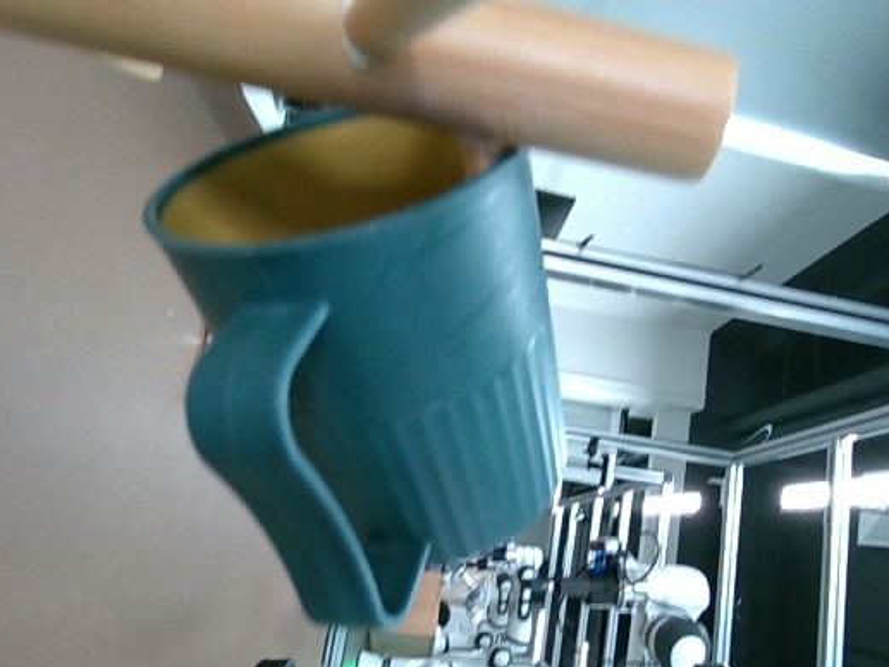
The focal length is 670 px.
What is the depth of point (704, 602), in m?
1.241
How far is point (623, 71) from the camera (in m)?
0.114
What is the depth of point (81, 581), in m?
0.491
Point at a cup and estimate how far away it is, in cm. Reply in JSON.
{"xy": [375, 403], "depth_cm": 13.9}
